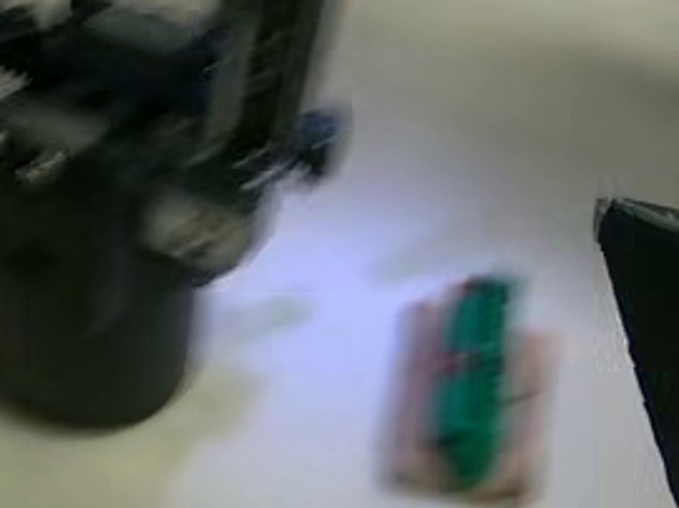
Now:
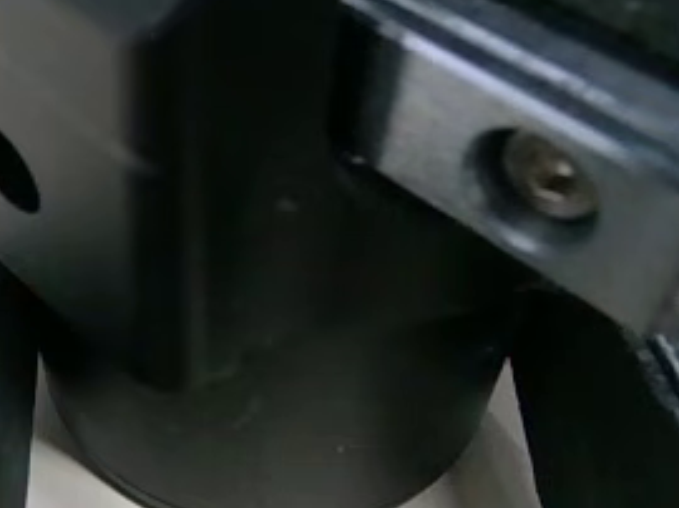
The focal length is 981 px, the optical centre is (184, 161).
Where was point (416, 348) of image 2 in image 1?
[158, 345]
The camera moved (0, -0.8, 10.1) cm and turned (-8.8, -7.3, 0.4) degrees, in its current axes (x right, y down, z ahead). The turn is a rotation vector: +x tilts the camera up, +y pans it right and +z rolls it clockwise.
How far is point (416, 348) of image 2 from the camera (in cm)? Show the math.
Same point in image 1: (158, 345)
Lens distortion: small
Corrected for the turn = (158, 345) rotated by (8.8, 7.3, -0.4) degrees = (284, 192)
Disparity in y = 192 − 348 = -156 px
Pixels from centre = 192 − 161 = 31 px
Depth = (focal length × move down − pixels from centre × move ahead) / disparity = (981 × (-0.8) − 31 × 10.1) / (-156) = (-784.8 − 313.1) / (-156) = -1097.9 / (-156) = 7.0 cm
